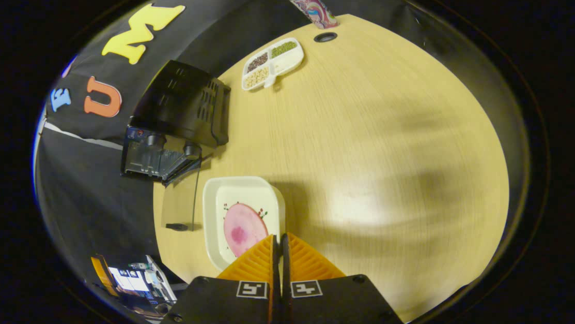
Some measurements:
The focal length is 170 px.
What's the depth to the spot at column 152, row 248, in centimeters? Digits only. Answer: 77.0
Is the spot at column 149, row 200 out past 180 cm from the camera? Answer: no
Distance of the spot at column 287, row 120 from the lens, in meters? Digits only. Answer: 0.245
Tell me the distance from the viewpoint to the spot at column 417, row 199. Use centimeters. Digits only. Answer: 12.6
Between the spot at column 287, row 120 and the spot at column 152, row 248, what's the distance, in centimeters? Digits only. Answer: 141.2
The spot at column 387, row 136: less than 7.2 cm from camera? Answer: no
